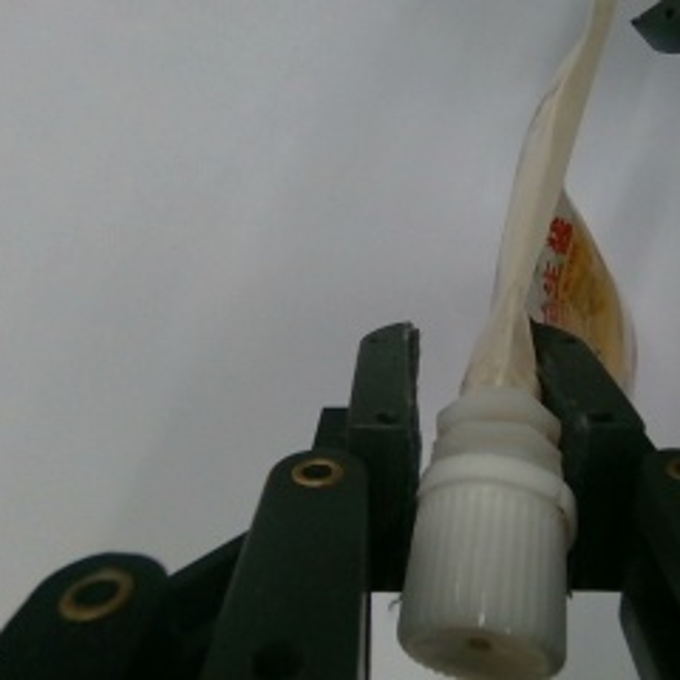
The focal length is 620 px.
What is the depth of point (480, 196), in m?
0.251
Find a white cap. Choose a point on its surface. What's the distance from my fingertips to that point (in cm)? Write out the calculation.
Where the fingertips would meet: pixel (455, 381), depth: about 11.4 cm
White cap: pixel (483, 593), depth: about 6.9 cm
Forward = object depth - fingertip depth = 6.9 - 11.4 = -4.5 cm
Right of the fingertips: about -0.1 cm
Down from the fingertips: about 2.1 cm
Straight-line distance = sqrt(forward^2 + right^2 + down^2) = sqrt((-4.5)^2 + (-0.1)^2 + 2.1^2) = 5.0 cm
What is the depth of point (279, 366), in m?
0.234
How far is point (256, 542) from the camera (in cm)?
6.3
